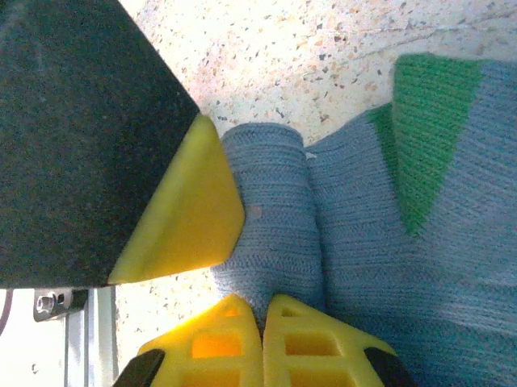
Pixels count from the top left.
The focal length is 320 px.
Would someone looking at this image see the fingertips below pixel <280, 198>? Yes.
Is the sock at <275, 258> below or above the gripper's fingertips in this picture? The sock at <275, 258> appears above the gripper's fingertips in the picture.
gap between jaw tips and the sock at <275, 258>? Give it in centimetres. 1.8 cm, roughly.
